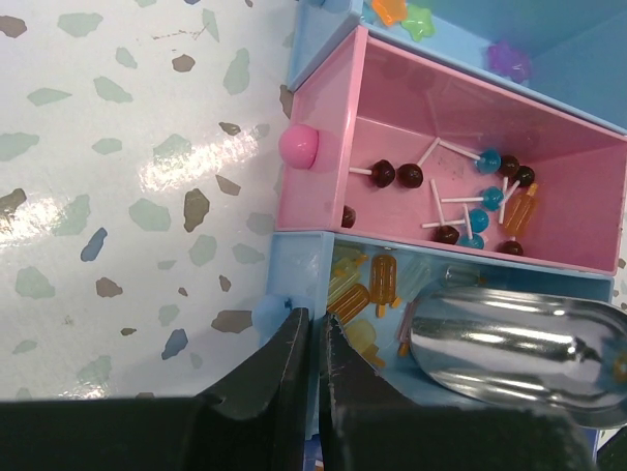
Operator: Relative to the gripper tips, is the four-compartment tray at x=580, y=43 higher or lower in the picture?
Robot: higher
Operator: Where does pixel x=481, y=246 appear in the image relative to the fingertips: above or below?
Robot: above
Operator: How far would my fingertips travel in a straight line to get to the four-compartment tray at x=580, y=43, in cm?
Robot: 23.4 cm
